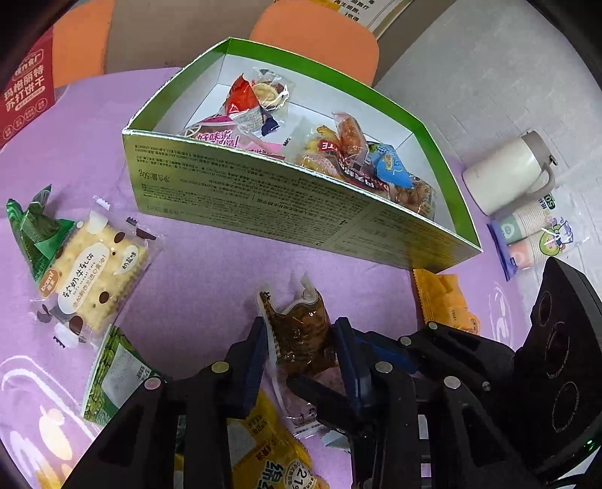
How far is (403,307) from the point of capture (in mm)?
193

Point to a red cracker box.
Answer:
(26, 94)

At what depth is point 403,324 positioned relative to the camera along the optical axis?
186 millimetres

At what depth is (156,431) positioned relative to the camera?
0.044 meters

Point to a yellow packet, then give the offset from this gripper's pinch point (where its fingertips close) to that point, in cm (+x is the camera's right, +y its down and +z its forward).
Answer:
(271, 451), offset (-1.6, 6.1, -4.1)

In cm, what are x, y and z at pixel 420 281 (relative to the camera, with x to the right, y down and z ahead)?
(11.3, 1.6, 20.1)

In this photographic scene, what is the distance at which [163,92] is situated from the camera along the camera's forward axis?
90mm

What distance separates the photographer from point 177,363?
0.107 meters

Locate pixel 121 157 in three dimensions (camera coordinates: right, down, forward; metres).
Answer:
(-0.145, -0.086, 0.129)

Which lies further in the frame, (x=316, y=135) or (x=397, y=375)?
(x=316, y=135)

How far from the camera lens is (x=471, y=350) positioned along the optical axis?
0.369ft

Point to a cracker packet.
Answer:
(94, 259)

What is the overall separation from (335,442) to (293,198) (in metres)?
0.148

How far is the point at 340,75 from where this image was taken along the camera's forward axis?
8.05 inches

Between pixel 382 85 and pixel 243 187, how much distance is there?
3.502ft

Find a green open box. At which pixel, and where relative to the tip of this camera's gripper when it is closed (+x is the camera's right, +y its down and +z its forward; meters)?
(263, 196), offset (-0.021, -0.071, -0.013)

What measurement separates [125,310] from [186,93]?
6.40 inches

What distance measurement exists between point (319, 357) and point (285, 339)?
0.068 ft

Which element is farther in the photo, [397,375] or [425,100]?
[425,100]

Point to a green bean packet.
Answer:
(112,372)

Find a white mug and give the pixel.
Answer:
(507, 176)

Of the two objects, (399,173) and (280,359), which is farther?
(399,173)

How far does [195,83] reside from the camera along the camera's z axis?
0.135 m
